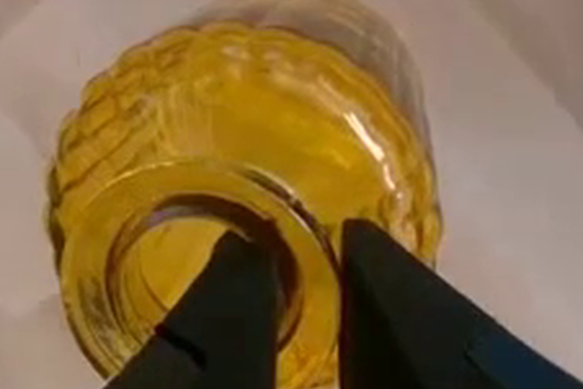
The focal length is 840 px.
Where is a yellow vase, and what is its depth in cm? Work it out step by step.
Position in the image: (246, 130)
Endpoints: (50, 228), (432, 168)
Apparent size = sqrt((432 - 50)^2 + (228 - 168)^2) = 387 px
Real size ≈ 5.6 cm
Depth = focal length * real size / apparent size = 840 * 5.6 / 387 = 12.2 cm
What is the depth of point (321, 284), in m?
0.087
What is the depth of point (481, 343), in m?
0.072
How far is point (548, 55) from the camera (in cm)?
21.2
